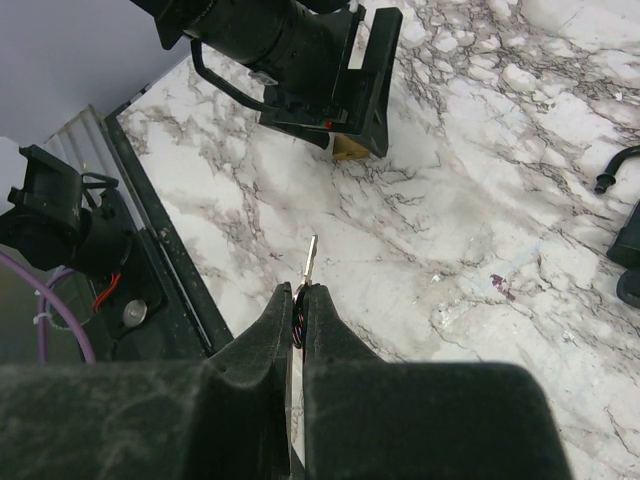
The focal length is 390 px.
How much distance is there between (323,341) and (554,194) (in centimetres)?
30.6

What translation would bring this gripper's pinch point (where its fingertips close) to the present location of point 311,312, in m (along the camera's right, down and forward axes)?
(0.003, 0.000, -0.039)

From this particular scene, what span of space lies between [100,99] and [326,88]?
48.0 cm

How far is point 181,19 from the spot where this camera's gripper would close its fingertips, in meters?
0.165

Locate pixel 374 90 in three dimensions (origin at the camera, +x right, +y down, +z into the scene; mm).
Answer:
(38, -113, 290)

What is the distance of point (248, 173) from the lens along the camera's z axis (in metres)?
0.439

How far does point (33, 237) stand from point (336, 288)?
0.265 m

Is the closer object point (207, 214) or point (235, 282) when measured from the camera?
point (235, 282)

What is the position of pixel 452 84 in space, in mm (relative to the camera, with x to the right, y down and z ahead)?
(131, -161, 396)

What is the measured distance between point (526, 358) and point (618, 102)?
0.235 m

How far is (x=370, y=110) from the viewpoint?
0.955 ft

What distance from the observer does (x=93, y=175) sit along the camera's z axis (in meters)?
0.470

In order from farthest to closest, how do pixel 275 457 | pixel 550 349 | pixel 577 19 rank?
pixel 577 19 → pixel 550 349 → pixel 275 457

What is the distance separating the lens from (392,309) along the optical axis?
327mm

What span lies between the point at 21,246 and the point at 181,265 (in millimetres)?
142

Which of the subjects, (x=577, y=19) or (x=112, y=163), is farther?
(x=112, y=163)

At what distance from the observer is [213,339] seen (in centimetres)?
37.5

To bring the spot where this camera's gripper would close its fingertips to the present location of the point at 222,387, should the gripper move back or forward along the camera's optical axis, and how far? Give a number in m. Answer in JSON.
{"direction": "back", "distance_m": 0.108}

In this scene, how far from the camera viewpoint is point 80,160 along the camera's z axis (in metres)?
0.556

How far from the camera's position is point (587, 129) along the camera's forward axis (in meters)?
0.331

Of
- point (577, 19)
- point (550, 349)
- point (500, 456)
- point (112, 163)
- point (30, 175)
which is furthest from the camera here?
point (112, 163)

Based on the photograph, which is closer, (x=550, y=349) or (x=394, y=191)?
(x=550, y=349)

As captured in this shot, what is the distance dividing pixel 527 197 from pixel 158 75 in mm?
570

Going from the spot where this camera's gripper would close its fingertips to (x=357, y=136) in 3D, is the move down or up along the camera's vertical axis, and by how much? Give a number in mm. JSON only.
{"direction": "up", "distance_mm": 100}

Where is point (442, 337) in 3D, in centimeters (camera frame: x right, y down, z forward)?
(9.3, 7.4, 30.5)

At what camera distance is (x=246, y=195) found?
0.428 m

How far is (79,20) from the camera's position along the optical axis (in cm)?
51.6
